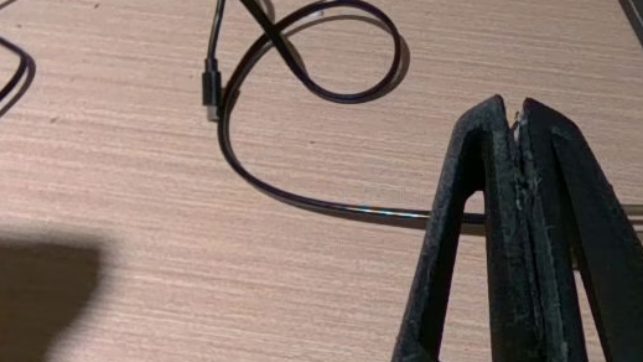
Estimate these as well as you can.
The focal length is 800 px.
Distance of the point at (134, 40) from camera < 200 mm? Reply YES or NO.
NO
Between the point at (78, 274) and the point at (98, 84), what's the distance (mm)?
111 mm
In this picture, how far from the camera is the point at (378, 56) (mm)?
412 mm
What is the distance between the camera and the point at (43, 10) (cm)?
45 cm
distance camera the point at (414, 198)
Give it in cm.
35 cm
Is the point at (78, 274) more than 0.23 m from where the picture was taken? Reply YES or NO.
YES
